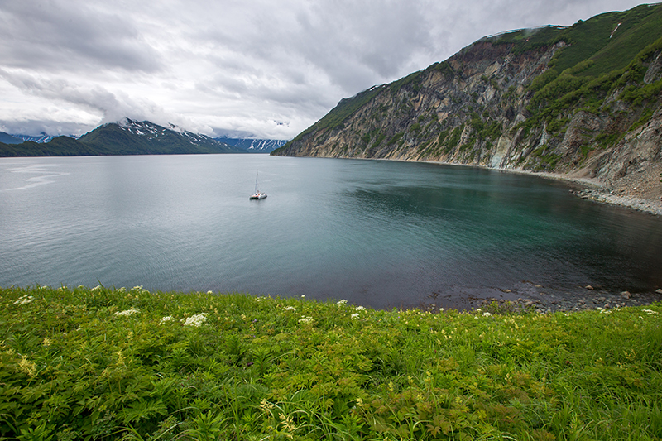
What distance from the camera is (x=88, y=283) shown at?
24.0 meters

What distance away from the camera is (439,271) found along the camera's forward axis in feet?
85.5

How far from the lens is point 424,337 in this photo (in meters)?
7.68

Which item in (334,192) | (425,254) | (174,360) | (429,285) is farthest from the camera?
(334,192)

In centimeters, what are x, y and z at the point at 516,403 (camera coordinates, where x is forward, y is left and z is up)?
(449, -299, -295)

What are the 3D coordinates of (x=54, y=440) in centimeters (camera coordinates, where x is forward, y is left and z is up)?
(349, 346, -275)

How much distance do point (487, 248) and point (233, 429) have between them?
33.6 meters

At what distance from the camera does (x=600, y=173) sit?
2990 inches

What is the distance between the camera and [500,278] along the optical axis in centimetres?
2452

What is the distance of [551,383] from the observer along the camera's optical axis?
211 inches

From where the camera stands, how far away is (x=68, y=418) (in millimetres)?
3635

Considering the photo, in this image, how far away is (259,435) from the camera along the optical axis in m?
3.74

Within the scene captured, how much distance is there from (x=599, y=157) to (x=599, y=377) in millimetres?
105373

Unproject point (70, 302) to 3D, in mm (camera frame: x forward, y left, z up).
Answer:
(9219, 8601, -2708)

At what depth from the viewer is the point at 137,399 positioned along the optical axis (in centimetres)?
405

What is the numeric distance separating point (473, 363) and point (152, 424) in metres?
6.17

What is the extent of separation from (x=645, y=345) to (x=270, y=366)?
26.9 ft

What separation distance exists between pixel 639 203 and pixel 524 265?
42.0m

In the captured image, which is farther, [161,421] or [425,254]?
[425,254]

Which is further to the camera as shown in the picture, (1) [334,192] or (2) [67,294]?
(1) [334,192]

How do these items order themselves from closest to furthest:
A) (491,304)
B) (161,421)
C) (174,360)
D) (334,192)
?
1. (161,421)
2. (174,360)
3. (491,304)
4. (334,192)

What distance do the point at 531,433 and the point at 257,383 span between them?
4.30 meters

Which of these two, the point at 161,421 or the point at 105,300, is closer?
the point at 161,421
